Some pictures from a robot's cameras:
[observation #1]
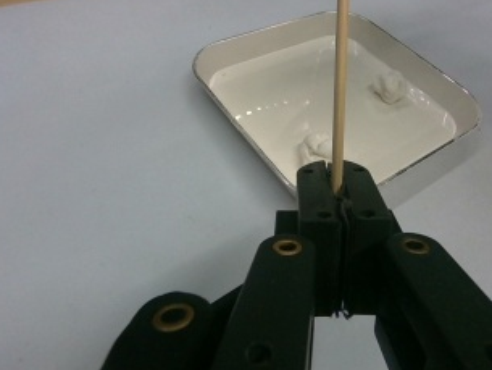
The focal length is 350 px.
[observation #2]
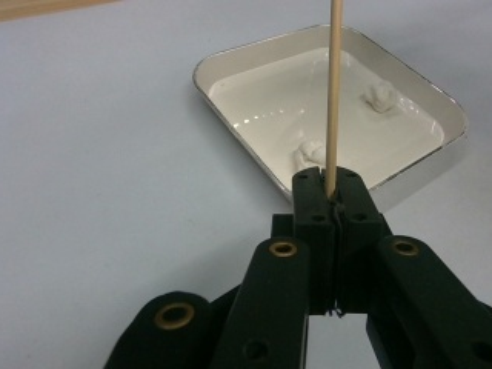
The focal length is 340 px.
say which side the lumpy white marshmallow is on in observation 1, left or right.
Right
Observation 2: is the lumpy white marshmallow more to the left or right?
Right
